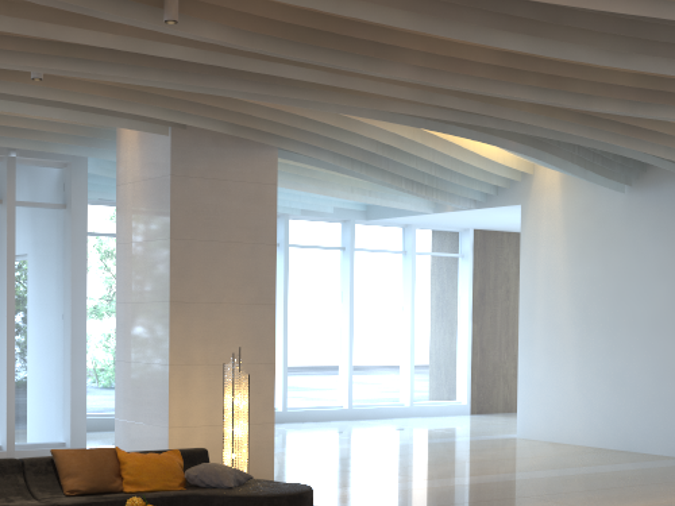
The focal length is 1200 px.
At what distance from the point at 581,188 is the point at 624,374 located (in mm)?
2743

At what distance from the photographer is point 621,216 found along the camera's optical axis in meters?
16.4

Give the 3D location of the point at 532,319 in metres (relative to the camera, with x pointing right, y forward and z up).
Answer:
(2.89, 17.72, -0.98)

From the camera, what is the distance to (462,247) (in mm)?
22722

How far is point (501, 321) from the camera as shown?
22981mm

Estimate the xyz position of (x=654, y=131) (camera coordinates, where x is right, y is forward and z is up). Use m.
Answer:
(3.25, 12.44, 1.23)

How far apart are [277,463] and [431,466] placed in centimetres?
184

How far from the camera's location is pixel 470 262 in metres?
22.6

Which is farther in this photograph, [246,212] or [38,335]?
[38,335]

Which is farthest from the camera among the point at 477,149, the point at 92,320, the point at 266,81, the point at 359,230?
the point at 359,230

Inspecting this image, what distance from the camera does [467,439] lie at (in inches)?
690

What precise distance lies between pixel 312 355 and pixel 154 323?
28.7 feet

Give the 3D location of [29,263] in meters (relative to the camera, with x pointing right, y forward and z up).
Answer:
(-3.54, 13.83, -0.13)

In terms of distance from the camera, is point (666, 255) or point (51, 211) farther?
point (666, 255)

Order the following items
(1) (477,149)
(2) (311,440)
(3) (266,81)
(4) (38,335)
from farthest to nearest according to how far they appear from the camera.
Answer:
1. (2) (311,440)
2. (1) (477,149)
3. (4) (38,335)
4. (3) (266,81)

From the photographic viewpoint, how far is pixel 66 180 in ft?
46.1

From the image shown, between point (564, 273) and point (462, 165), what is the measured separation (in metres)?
2.28

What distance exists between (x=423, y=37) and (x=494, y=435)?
1049 cm

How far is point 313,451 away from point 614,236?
5083 millimetres

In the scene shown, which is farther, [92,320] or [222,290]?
[92,320]

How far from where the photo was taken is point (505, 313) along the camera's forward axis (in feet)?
75.6

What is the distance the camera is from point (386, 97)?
33.8ft

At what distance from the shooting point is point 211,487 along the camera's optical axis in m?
9.68
